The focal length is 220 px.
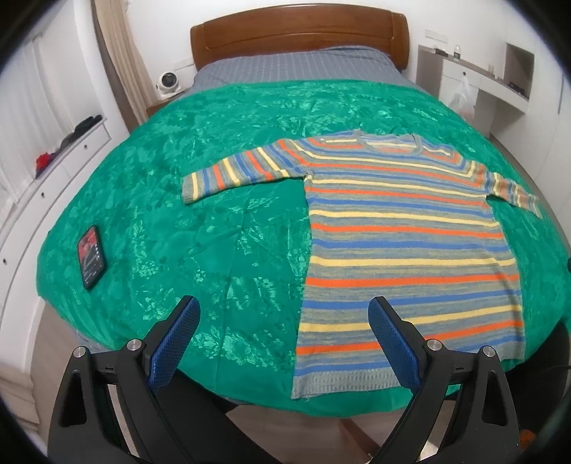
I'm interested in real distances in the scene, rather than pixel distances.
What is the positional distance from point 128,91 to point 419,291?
2554 mm

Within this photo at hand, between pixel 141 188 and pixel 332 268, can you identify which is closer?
pixel 332 268

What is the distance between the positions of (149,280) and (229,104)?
752 millimetres

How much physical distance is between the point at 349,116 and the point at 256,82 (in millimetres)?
762

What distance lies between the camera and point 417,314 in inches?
8.39

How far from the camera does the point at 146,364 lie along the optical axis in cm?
5.7

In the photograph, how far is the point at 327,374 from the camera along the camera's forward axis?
0.206 metres

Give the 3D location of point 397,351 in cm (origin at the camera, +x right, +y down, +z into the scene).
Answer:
(4.7, 4.8, 7.3)

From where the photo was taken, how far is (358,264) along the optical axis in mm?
258

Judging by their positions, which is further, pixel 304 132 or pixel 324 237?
pixel 304 132

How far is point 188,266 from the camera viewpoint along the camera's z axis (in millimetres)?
287

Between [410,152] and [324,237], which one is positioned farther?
[410,152]

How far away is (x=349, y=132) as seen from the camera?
0.477m

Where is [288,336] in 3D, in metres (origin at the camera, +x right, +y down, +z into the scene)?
(0.006, 0.115, 0.230)

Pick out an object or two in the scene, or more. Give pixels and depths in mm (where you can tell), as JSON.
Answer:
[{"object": "striped long-sleeved sweater", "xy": [399, 243], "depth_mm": 267}, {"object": "black phone", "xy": [92, 257]}, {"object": "wooden headboard", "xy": [296, 36]}, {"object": "green bedspread", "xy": [178, 199], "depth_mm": 385}]

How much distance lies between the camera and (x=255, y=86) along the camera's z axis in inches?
35.99

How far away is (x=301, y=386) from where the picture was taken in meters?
0.202

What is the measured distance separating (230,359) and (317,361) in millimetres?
100
